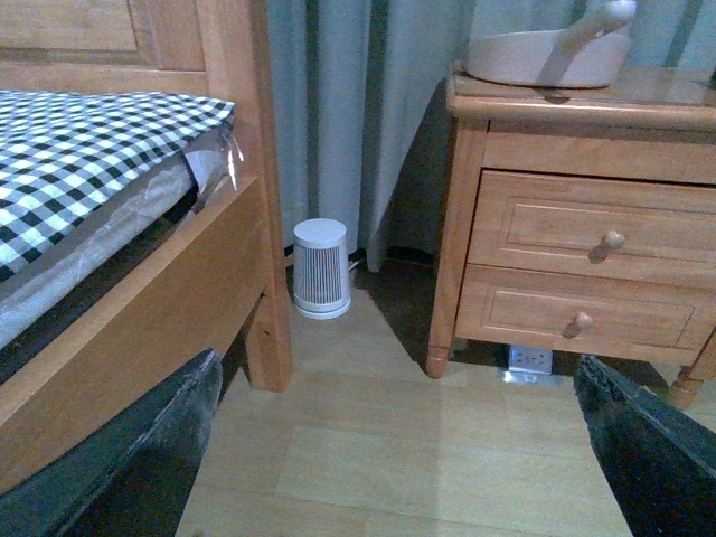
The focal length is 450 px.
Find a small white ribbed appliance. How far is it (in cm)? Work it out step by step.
Position in the image: (320, 266)
Edges: (321, 217), (321, 319)
Size in pixels = 319 - 217 = 102 px
Real size: about 22.2 cm
Depth = focal length * real size / size in pixels = 450 * 22.2 / 102 = 97.9 cm
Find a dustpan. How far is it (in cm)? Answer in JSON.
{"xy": [549, 49], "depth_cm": 58.7}
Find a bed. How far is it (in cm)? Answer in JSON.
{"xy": [101, 145], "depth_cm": 32.4}
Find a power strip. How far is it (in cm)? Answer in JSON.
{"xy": [528, 360], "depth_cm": 79.6}
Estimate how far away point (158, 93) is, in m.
0.48
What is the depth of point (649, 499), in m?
0.08
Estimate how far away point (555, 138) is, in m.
0.56
